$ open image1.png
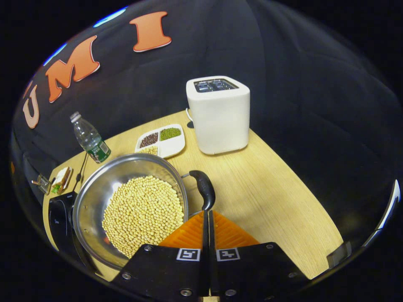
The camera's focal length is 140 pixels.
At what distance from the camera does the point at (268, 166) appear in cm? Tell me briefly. I'd say 24.4 cm.
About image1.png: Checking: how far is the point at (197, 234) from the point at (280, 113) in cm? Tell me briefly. Straight line: 65.2 cm.
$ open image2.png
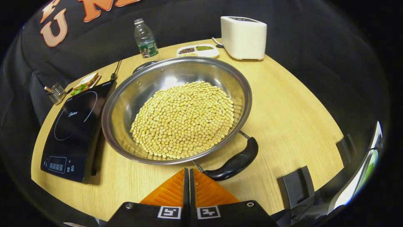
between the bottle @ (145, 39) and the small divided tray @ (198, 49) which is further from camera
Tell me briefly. The small divided tray is farther.
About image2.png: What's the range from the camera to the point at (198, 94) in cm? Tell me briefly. 24.4 cm.
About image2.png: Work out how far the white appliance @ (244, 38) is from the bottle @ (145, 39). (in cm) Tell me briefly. Roughly 28.6 cm.
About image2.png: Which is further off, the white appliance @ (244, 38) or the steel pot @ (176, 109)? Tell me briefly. The farther one is the white appliance.
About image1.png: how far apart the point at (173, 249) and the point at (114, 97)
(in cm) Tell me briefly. Estimated: 61.0 cm.
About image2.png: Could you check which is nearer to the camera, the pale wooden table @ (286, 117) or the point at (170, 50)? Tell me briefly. Closer: the pale wooden table @ (286, 117)
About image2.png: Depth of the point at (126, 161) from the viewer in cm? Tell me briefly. Roughly 17.8 cm.
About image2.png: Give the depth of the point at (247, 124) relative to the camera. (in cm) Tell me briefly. Roughly 21.8 cm from the viewpoint.
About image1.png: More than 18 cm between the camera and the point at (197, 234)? No.
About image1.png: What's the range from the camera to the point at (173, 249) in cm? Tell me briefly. That's 6.0 cm.
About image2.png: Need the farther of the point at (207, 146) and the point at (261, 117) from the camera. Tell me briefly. It would be the point at (261, 117).
